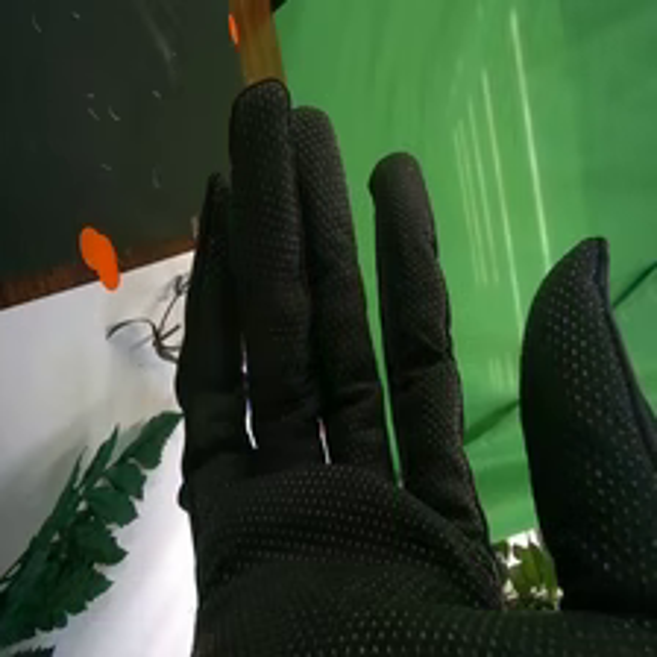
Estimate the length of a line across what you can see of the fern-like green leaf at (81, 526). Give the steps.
True size ≈ 3.5 cm
Opposite edges: (54, 508), (125, 555)
Apparent size = √((125 − 54)² + (555 − 508)²) = 85 px
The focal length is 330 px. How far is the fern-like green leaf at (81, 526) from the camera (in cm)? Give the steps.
Distance = focal length × true size / apparent size = 330 × 3.5 / 85 = 13.6 cm
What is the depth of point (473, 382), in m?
1.288
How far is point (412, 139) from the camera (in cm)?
122.8
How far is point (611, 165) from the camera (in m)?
1.082
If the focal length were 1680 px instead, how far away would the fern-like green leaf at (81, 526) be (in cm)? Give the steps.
Distance = focal length × true size / apparent size = 1680 × 3.5 / 85 = 69.2 cm
